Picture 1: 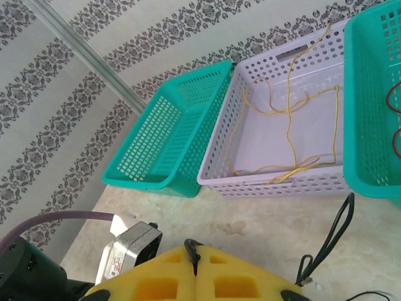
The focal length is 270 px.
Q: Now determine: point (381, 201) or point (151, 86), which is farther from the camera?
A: point (151, 86)
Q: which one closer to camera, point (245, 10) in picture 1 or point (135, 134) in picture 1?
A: point (245, 10) in picture 1
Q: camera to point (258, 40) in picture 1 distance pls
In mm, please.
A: 646
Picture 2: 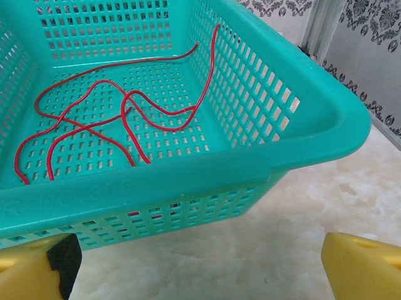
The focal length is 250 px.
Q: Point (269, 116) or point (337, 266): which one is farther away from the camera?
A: point (269, 116)
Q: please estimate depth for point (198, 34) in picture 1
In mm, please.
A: 693
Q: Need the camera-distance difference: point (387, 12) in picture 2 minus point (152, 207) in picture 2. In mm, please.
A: 244
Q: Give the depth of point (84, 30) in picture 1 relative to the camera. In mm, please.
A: 824
